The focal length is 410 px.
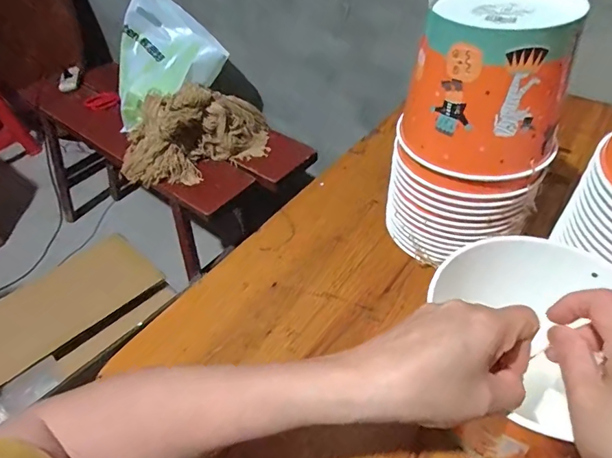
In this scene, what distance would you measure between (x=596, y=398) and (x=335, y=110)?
1.086 metres

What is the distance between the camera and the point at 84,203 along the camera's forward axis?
1.631 meters

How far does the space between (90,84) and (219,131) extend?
93.0 centimetres

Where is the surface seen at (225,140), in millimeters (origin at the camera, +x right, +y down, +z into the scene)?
(-196, -214, 1000)

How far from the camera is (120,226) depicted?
67.80 inches

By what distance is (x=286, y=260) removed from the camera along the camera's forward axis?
1.748ft

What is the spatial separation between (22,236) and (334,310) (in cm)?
163.7

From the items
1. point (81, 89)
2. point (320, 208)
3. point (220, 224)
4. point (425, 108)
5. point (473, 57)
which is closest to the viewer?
point (473, 57)

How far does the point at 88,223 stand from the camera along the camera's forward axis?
164.4 centimetres

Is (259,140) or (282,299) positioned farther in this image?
(259,140)

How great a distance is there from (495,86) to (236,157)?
2.508 feet

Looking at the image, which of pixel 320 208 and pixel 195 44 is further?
pixel 195 44

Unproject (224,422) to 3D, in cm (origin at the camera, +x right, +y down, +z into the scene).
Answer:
(-4.9, 11.7, 24.9)

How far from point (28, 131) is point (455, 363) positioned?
2.127 meters

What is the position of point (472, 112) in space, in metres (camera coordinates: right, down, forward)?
(0.148, -0.103, 0.366)

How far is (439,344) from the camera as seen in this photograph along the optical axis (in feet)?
0.773

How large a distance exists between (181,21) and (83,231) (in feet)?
3.139

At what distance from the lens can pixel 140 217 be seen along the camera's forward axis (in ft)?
5.741

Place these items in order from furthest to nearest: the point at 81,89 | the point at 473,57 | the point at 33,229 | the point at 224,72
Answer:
the point at 33,229
the point at 81,89
the point at 224,72
the point at 473,57

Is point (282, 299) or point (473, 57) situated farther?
point (282, 299)

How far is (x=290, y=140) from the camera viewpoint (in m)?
1.066

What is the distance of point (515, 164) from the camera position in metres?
0.393

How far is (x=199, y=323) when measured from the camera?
47.5 centimetres
